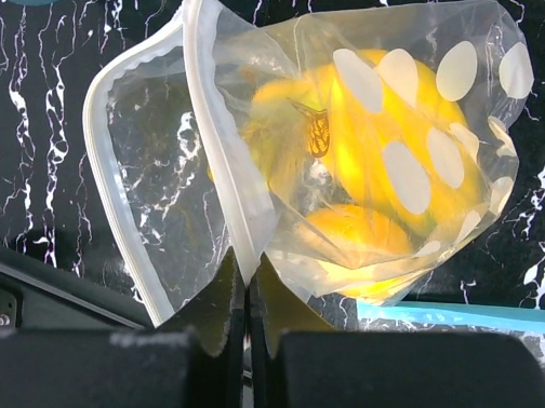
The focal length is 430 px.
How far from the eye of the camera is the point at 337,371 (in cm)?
3.6

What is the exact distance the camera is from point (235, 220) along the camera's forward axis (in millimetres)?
126

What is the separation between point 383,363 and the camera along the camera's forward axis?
33mm

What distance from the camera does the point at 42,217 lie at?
46.2 centimetres

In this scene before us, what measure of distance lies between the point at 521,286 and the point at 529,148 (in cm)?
10.2

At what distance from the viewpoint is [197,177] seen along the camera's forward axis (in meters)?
0.397

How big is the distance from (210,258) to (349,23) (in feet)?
0.783

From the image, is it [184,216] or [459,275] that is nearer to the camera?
[459,275]

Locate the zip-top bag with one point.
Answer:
(388, 152)

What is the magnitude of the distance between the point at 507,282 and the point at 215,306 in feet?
0.989

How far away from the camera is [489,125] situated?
30.3 centimetres

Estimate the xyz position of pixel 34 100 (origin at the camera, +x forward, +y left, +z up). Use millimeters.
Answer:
(441, 257, 112)

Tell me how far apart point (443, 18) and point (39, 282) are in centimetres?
48.8

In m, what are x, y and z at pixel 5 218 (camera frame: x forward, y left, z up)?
(0.481, 0.314, -0.017)

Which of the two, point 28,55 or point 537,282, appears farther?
point 28,55

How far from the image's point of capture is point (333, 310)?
0.368 meters

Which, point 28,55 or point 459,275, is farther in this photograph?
point 28,55

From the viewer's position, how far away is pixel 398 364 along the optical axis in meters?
0.033
